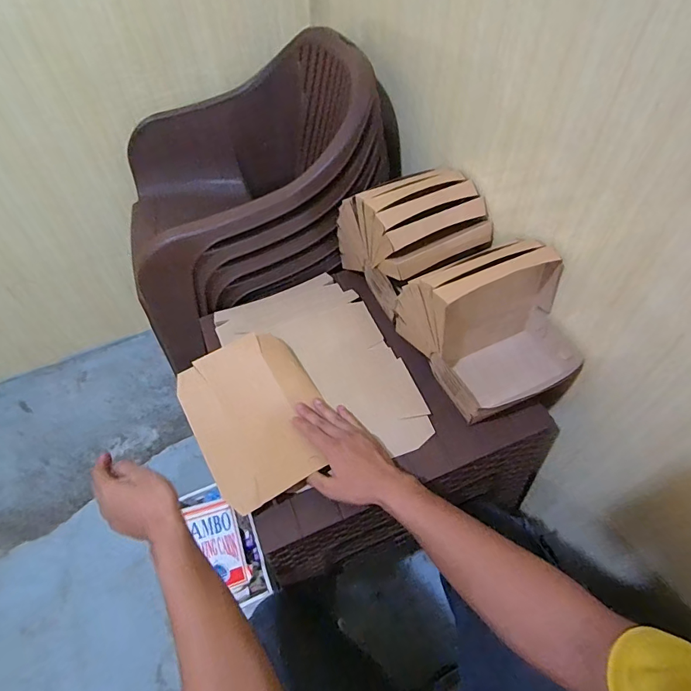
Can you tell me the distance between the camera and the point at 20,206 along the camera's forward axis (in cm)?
117.1

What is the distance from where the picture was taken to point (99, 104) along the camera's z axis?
1.075m

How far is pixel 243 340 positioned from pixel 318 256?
0.265 metres

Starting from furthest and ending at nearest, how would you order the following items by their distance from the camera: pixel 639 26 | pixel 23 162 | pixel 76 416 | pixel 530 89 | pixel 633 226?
1. pixel 76 416
2. pixel 23 162
3. pixel 530 89
4. pixel 633 226
5. pixel 639 26

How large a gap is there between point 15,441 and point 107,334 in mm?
432

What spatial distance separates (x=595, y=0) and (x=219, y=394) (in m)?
0.644

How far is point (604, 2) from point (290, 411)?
1.940ft

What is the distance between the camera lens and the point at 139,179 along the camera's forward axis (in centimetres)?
110.1

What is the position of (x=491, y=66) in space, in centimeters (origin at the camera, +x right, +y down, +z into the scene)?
(20.1, -38.8, 58.8)

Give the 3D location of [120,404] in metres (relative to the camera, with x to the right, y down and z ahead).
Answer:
(-0.751, 0.195, 1.410)

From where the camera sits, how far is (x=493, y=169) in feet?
2.135

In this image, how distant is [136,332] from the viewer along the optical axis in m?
1.564

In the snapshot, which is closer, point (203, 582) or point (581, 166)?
point (203, 582)

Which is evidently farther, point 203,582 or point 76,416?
point 76,416

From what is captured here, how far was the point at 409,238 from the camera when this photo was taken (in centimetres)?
63.3

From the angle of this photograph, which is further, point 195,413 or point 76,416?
point 76,416

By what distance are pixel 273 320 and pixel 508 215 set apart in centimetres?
42.8

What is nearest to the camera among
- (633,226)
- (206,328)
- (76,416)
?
(633,226)

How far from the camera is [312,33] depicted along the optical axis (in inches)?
36.02

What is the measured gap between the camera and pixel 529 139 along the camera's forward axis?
0.571 metres

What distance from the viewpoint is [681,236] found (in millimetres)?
430

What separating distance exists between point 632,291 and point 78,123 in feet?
4.233

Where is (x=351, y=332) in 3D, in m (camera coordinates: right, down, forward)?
(0.010, -0.024, 0.743)
